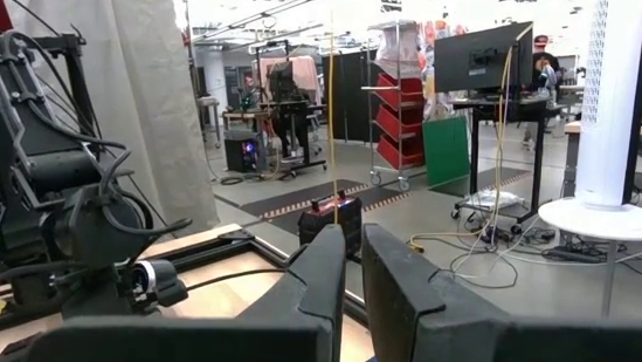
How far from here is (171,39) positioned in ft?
7.485

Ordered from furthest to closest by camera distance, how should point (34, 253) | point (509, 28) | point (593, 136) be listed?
point (509, 28), point (593, 136), point (34, 253)

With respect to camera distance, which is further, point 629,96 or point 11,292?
point 629,96

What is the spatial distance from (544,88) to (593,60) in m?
1.892

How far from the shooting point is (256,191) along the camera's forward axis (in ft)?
15.309

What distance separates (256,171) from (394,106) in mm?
2267

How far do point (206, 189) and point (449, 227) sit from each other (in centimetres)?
203.2

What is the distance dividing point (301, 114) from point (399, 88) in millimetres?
1665

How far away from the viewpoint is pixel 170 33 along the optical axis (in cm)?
226.9

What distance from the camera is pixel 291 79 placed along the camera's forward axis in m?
5.253

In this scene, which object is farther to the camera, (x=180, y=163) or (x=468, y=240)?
(x=468, y=240)

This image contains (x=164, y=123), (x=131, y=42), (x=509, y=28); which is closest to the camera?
(x=131, y=42)

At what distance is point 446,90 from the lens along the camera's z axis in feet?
10.726

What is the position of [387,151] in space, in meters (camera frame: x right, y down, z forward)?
(0.814, -0.359, 4.649)

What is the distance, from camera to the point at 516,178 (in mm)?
3976

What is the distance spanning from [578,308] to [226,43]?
5.279m

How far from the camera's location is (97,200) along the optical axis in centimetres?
34.9

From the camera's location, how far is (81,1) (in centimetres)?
185.2

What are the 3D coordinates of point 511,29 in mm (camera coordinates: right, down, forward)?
(1374, -1089, 2718)

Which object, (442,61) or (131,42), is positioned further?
(442,61)

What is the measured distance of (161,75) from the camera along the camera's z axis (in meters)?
2.269

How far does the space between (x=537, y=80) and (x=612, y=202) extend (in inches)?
73.07

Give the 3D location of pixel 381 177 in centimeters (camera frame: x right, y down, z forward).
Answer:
(75.4, -4.5, 472.5)
